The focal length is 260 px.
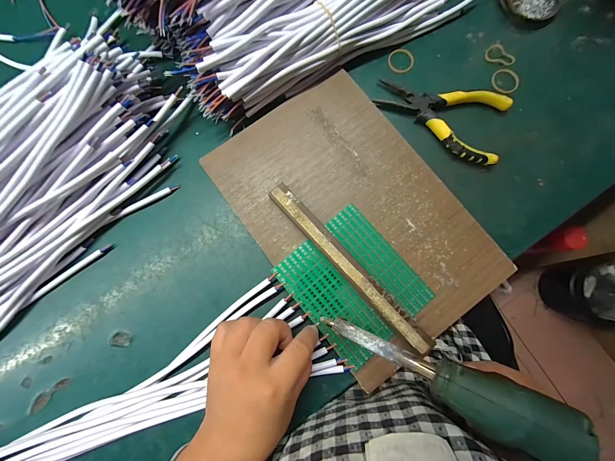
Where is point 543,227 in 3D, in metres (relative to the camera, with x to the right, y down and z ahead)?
(0.251, -0.003, 0.277)

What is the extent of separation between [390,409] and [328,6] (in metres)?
0.378

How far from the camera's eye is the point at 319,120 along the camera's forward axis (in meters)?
0.296

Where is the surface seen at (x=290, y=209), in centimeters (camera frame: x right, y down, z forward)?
(-1.8, -2.1, 26.5)

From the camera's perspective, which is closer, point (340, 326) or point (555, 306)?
point (340, 326)

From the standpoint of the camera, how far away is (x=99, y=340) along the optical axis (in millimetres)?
267

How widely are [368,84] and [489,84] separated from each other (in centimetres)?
13.9

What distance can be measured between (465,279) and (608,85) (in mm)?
289

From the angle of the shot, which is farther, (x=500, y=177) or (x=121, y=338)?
(x=500, y=177)

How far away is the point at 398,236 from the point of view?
27.7 cm

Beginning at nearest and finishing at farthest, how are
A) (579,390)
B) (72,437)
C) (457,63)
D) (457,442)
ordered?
(457,442), (72,437), (457,63), (579,390)

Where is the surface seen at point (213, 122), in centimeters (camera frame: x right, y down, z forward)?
(-10.9, -12.6, 30.3)

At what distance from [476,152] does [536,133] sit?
0.084m

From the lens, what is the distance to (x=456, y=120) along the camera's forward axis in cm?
30.1

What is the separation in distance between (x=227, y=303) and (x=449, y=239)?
241 millimetres

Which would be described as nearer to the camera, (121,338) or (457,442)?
(457,442)

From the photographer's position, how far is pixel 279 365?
20.0cm

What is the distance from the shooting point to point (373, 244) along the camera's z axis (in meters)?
0.274

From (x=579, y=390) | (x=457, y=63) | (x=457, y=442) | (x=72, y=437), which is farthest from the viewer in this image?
(x=579, y=390)

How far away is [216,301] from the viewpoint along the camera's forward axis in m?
0.269

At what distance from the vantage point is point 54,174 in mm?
248

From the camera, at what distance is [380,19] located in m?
0.286

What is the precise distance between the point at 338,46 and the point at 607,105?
31.6 centimetres
